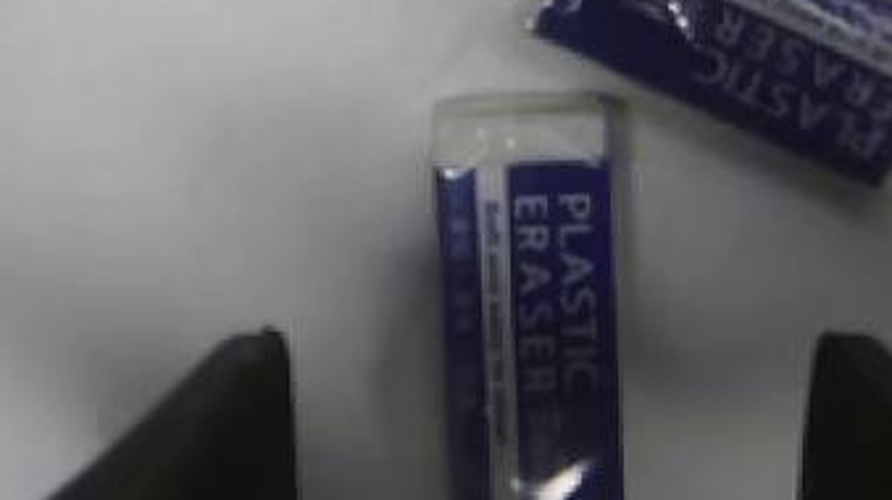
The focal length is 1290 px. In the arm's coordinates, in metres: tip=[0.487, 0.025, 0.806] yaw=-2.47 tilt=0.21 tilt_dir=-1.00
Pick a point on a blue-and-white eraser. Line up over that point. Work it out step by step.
Blue-and-white eraser: at (527, 180)
Where the gripper would land: (539, 352)
Offset right in the image ≈ -0.002 m
Offset up in the image ≈ 0.020 m
Image right, in the arm's axes = (cos(yaw), sin(yaw)) = (cos(-2.47), sin(-2.47)) = (-0.783, -0.622)
Image up, in the arm's axes = (-sin(yaw), cos(yaw)) = (0.622, -0.783)
Move = offset right × image right + offset up × image up = -0.002 × (-0.783, -0.622) + 0.020 × (0.622, -0.783) = (0.014, -0.014) m
Target = tip + move = (0.487, 0.025) + (0.014, -0.014) = (0.501, 0.011) m
Length of the move = √(0.014² + (-0.014)²) = 0.01980 m
Lined up before the move (within 0.02 m)? 0.01980 < 0.02, so yes
